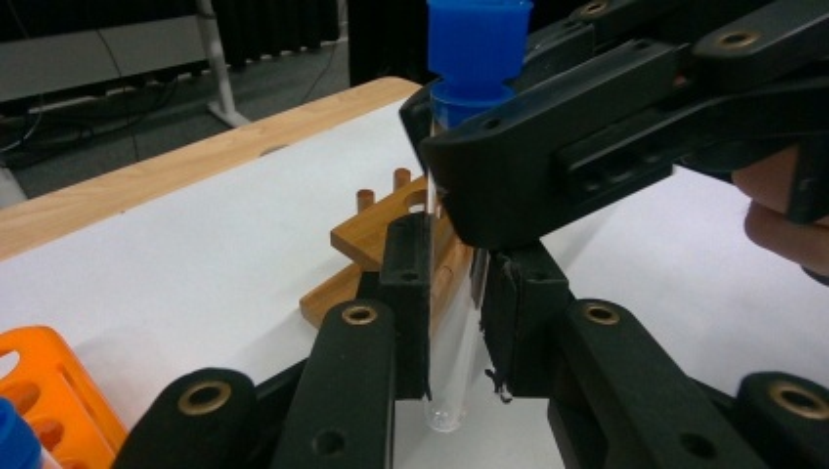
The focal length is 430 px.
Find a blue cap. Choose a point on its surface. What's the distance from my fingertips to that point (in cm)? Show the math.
Where the fingertips would meet: at (450, 263), depth ≈ 11.4 cm
Blue cap: at (476, 26), depth ≈ 5.3 cm
Ahead = object depth - fingertip depth = 5.3 - 11.4 = -6.1 cm
Right of the fingertips ≈ -0.2 cm
Down from the fingertips ≈ -3.4 cm
Total distance = √(ahead² + right² + down²) = √((-6.1)² + (-0.2)² + (-3.4)²) = 7.0 cm
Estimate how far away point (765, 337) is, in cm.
26.4
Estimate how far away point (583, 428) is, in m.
0.069
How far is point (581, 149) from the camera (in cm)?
6.7
